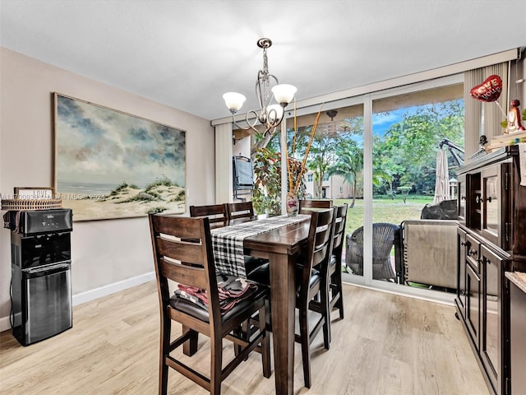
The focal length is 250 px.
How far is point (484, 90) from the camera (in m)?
1.888
